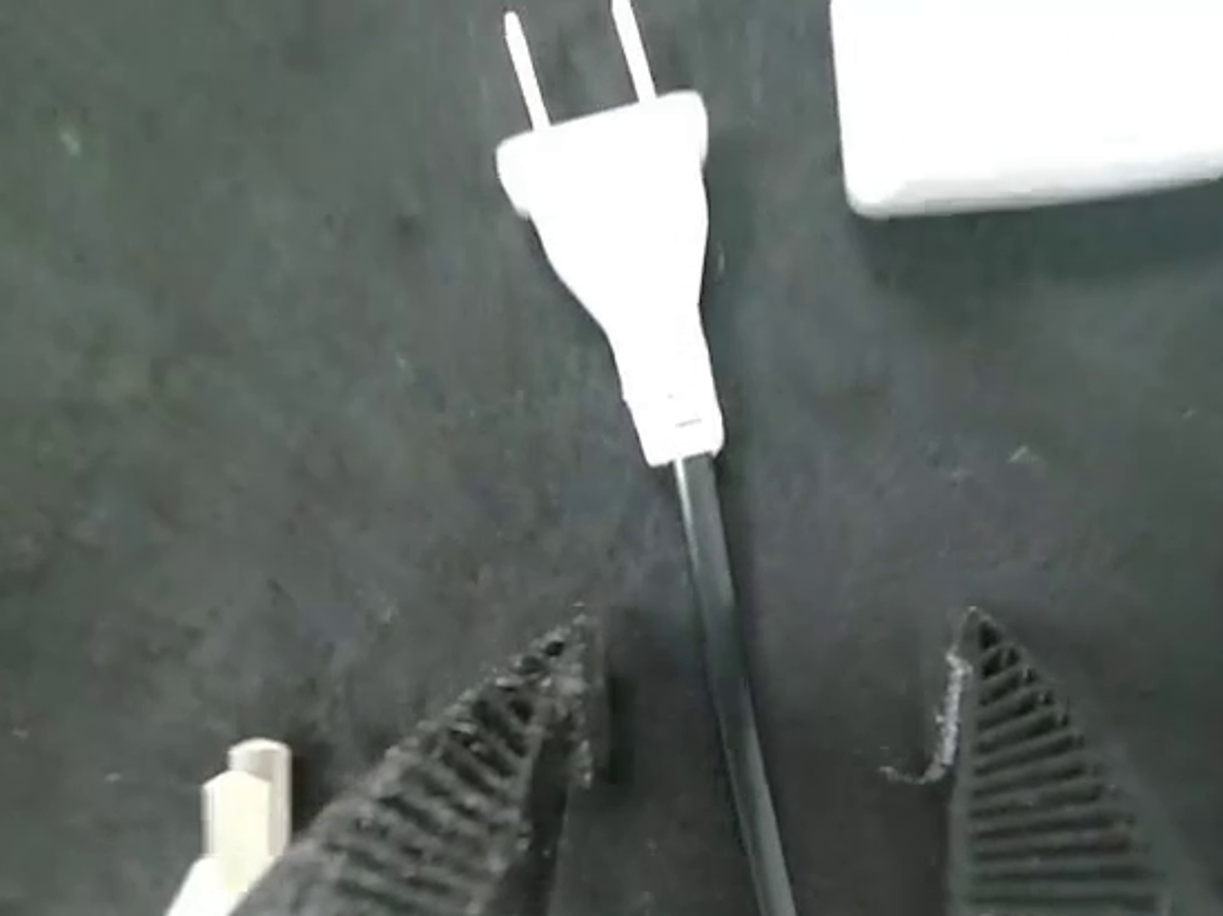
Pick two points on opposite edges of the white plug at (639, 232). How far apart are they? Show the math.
True size ≈ 2.0 cm
Endpoints: (539, 238), (708, 229)
Apparent size = √((708 - 539)² + (238 - 229)²) = 169 px
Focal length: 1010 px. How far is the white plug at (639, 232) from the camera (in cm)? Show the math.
Depth = focal length · true size / apparent size = 1010 · 2.0 / 169 = 12.0 cm
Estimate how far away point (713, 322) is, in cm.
12.6
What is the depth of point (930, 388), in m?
0.126
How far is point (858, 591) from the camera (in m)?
0.127
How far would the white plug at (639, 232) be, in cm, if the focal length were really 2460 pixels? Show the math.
Depth = focal length · true size / apparent size = 2460 · 2.0 / 169 = 29.1 cm
